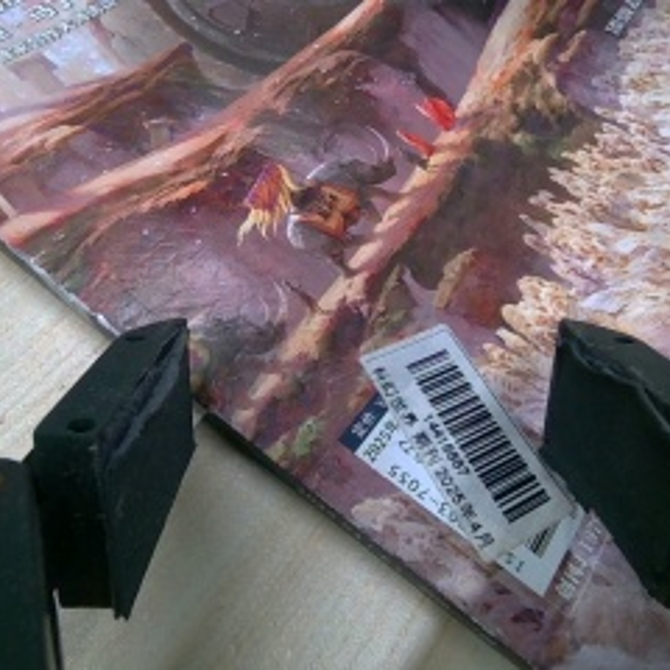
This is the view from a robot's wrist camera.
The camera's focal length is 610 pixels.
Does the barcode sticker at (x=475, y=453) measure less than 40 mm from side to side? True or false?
True
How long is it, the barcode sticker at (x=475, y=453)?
40 mm
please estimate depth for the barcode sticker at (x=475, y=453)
107 mm
